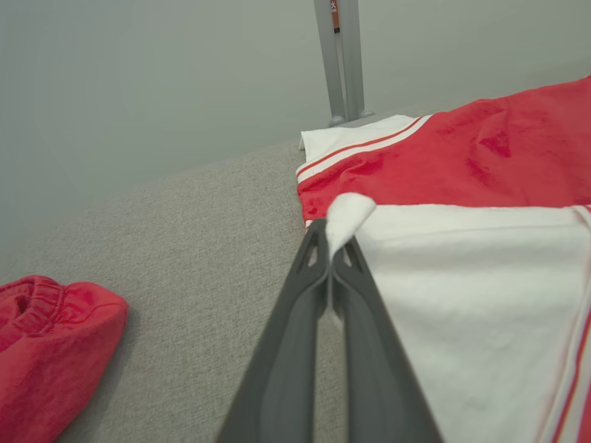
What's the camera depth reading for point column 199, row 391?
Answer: 16.3 cm.
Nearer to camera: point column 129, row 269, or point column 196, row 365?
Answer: Point column 196, row 365.
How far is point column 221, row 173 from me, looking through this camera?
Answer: 33.6 cm.
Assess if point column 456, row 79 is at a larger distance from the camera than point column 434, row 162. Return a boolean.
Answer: True
